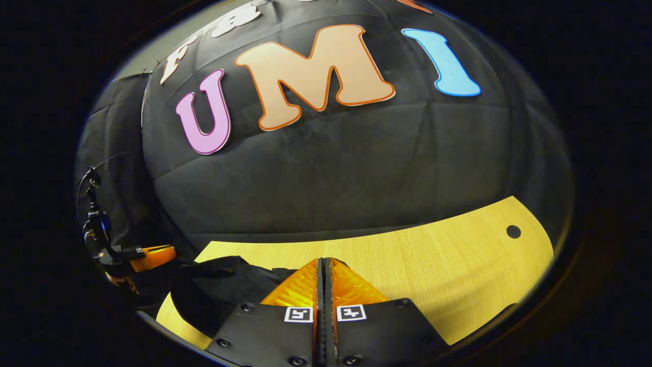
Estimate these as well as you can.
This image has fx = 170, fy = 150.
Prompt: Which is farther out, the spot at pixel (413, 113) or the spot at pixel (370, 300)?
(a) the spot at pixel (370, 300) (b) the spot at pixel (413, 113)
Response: (b)

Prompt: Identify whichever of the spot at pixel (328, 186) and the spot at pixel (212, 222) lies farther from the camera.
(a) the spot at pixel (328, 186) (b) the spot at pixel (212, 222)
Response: (b)

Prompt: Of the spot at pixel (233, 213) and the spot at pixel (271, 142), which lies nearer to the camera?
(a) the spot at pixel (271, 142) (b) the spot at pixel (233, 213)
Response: (a)

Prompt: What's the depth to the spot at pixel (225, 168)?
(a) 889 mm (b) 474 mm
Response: (b)

